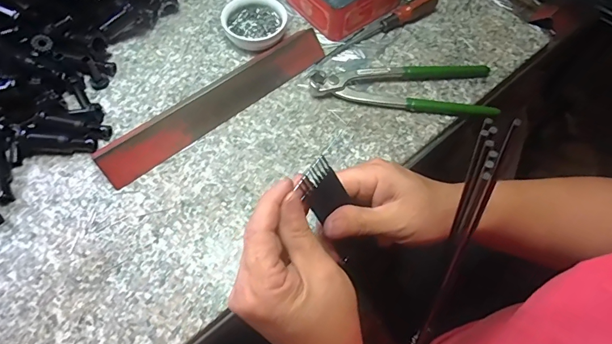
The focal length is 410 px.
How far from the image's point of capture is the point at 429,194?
29.6 centimetres

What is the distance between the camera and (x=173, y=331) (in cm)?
32.3

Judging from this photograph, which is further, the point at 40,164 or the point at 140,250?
the point at 40,164

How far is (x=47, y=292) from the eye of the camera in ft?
1.10

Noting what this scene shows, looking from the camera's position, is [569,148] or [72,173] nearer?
[72,173]

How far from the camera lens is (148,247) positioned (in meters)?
0.35

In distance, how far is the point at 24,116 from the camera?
15.43 inches

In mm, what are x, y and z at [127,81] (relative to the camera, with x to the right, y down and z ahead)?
(-192, -99, 435)

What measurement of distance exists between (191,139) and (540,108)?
0.86 meters

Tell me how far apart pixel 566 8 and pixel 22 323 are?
68.4 centimetres

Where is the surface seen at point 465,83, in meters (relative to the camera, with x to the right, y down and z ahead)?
(0.179, -0.099, 0.447)

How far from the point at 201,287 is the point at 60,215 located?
145 millimetres

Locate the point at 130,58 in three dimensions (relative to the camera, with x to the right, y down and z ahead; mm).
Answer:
(-196, -129, 450)

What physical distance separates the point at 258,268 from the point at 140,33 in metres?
0.36

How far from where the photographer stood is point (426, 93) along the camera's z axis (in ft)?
1.45

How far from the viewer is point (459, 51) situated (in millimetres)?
471

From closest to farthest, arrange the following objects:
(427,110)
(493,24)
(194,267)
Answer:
(194,267) < (427,110) < (493,24)

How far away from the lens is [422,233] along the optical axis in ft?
0.96

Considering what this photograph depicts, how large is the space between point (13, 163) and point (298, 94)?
28.0 cm

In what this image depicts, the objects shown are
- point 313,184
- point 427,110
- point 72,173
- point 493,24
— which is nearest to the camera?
point 313,184

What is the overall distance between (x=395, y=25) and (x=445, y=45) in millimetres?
64

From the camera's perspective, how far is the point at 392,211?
0.29 metres

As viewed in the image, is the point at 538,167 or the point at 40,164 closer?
the point at 40,164
